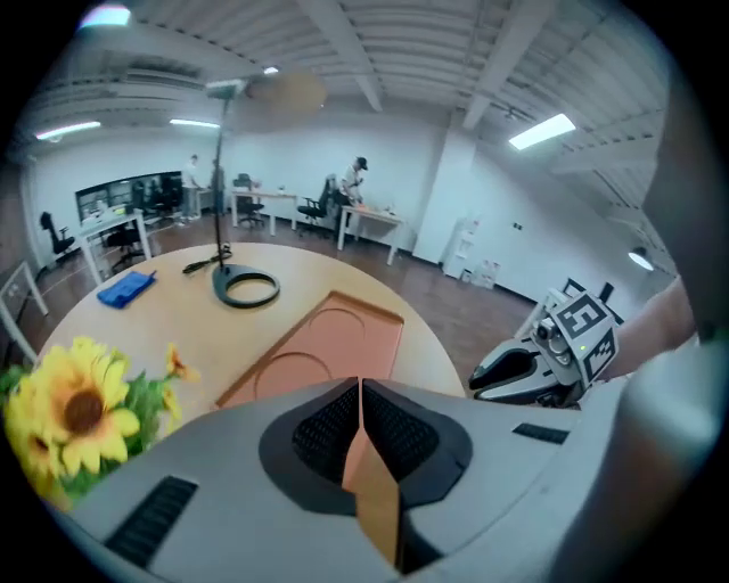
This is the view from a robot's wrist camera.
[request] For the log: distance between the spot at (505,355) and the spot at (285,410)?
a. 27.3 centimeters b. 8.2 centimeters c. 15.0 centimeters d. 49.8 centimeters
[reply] a
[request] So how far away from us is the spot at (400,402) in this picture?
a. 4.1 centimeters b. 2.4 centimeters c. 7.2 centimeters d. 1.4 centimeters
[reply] c
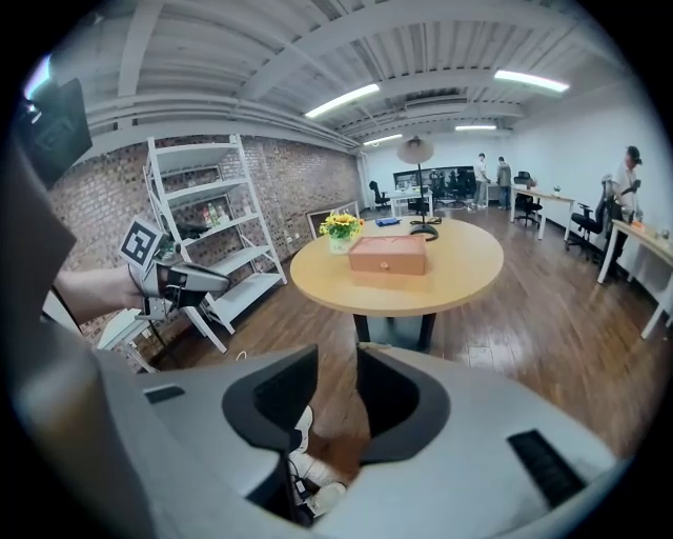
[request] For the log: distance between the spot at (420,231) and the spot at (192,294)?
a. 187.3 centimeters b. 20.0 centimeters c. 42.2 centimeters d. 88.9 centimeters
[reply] d
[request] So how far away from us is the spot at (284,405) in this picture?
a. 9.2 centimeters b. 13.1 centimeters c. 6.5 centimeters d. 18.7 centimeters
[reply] c
